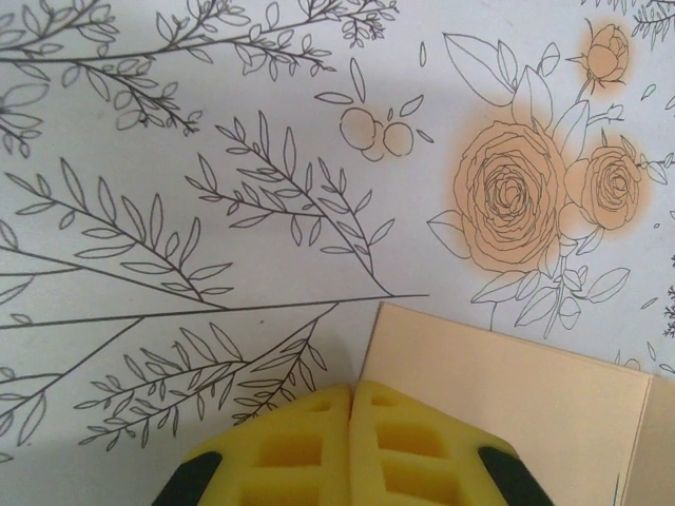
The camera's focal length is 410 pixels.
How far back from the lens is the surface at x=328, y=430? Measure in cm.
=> 7.0 cm
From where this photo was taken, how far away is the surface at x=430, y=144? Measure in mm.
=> 101 mm
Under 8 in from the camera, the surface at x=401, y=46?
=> yep
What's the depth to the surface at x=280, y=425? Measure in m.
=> 0.072 m
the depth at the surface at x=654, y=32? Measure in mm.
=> 131 mm
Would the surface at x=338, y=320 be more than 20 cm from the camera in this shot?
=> nope
